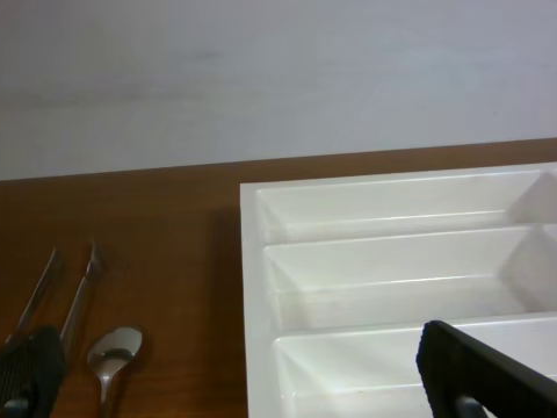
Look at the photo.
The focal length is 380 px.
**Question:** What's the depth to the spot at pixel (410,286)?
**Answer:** 36.0 centimetres

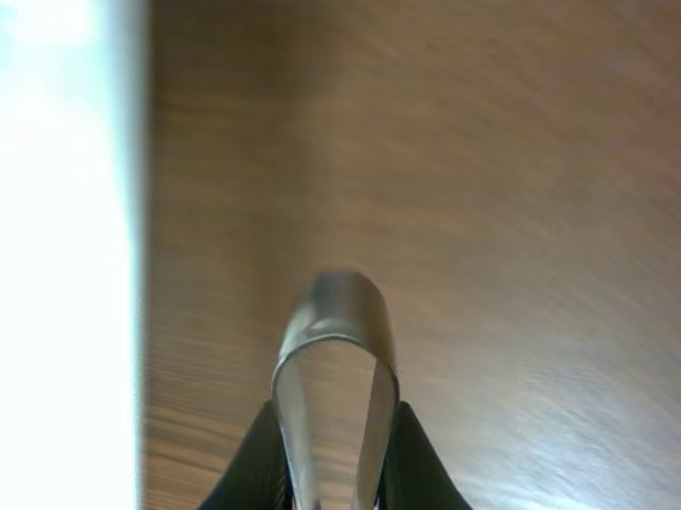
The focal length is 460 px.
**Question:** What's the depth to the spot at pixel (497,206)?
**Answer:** 18.7 centimetres

